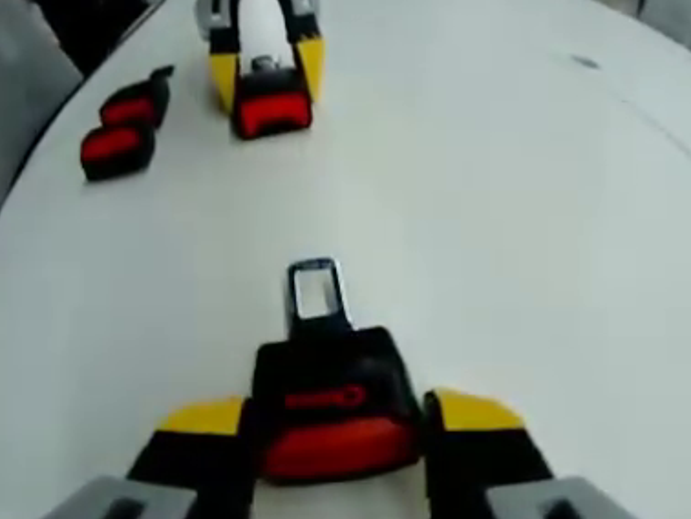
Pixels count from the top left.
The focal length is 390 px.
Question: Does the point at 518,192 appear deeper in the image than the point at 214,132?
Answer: No

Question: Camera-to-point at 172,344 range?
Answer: 14.9 centimeters

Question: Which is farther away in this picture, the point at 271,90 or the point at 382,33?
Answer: The point at 382,33

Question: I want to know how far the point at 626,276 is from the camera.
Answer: 16.3 centimeters

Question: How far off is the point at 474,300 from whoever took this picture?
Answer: 16.0 centimeters

